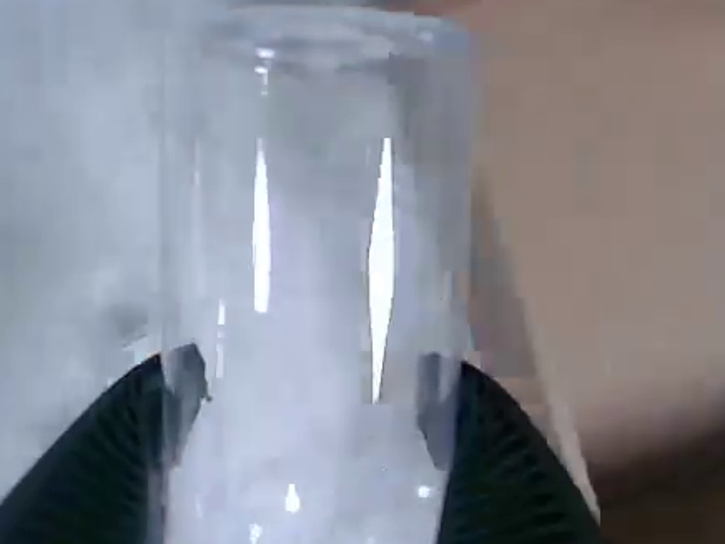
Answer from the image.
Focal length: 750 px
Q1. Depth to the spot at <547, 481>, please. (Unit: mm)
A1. Around 96 millimeters.

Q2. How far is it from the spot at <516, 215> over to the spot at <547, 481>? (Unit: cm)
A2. ~13.8 centimeters

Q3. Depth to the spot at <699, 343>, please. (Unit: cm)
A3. Its depth is about 23.1 centimeters.

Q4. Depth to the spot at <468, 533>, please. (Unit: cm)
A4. The camera is 8.6 centimeters from the spot at <468, 533>.

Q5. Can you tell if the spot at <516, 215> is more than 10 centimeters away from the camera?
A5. Yep.

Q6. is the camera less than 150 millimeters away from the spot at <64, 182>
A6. Nope.

